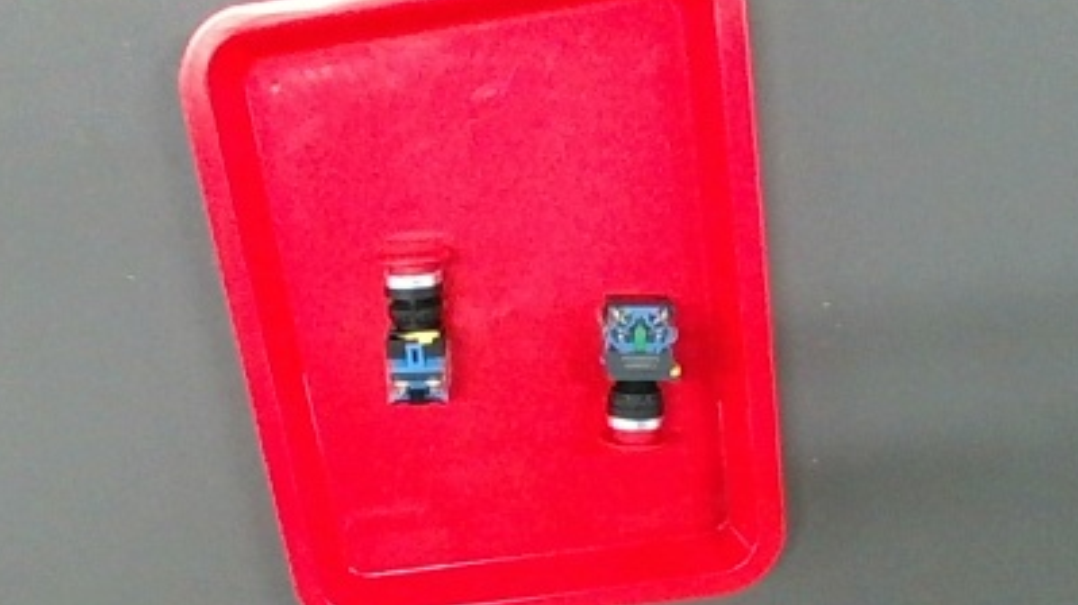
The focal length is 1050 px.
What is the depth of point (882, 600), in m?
0.595
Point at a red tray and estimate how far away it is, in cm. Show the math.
Location: (536, 120)
Edges: (237, 338), (762, 250)
Apparent span = sqrt((762 - 237)^2 + (338 - 250)^2) = 532 px
True span: about 26.7 cm
Distance from the camera = focal length * true span / apparent span = 1050 * 26.7 / 532 = 52.7 cm
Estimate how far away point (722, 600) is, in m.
0.598
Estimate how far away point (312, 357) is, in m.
0.559
